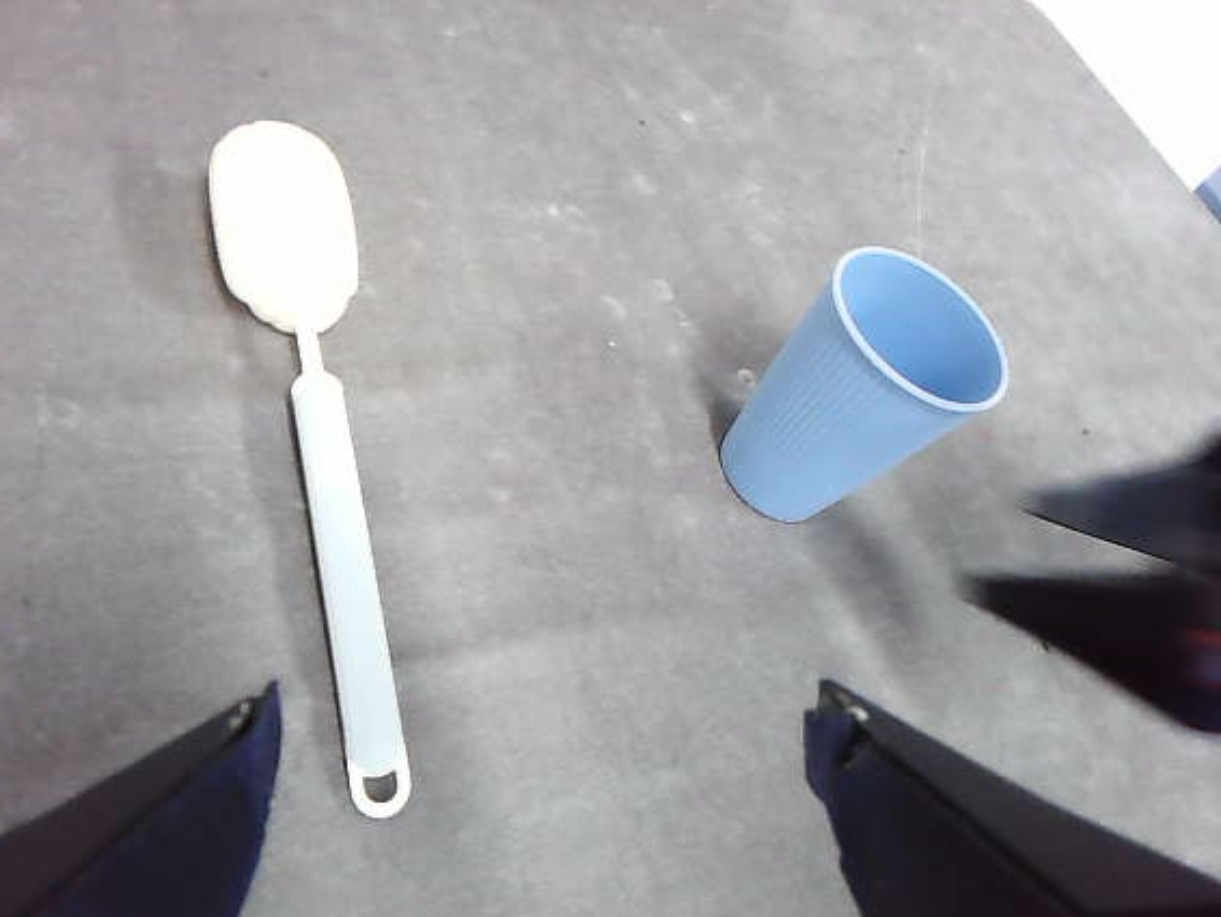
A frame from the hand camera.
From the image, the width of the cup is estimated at 2.9 inches.
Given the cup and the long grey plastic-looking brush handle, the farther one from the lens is the cup.
